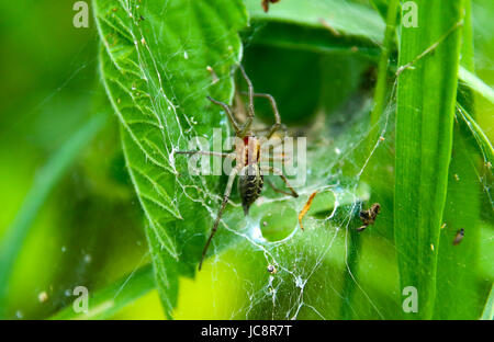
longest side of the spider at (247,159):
2.6 cm
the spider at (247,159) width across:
1.4 cm
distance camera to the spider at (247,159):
7.0 cm
